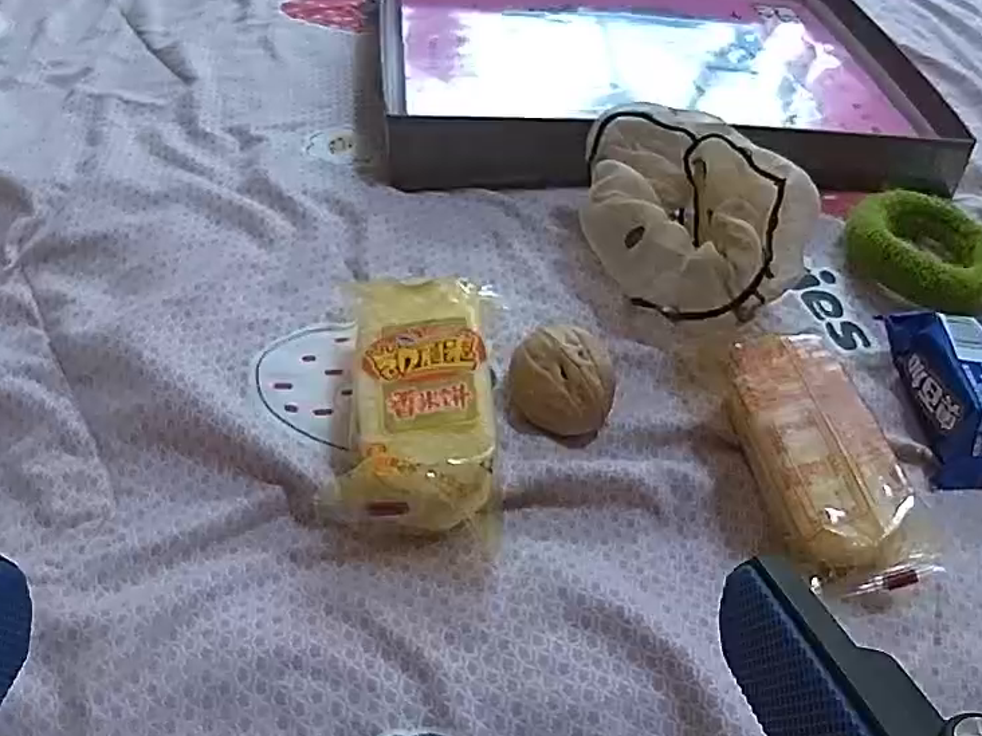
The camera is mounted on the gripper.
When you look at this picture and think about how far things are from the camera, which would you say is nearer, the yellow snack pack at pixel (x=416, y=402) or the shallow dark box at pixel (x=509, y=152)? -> The yellow snack pack is closer to the camera.
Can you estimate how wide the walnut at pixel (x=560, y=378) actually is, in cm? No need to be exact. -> 3 centimeters wide.
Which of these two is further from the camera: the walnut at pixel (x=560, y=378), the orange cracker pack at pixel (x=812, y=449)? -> The walnut, I'd say.
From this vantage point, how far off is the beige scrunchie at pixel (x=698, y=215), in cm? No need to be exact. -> Depth: 29 centimeters.
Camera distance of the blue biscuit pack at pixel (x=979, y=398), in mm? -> Its depth is about 218 millimeters.
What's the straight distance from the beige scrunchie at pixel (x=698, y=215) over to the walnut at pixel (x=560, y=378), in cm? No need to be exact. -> Roughly 10 centimeters.
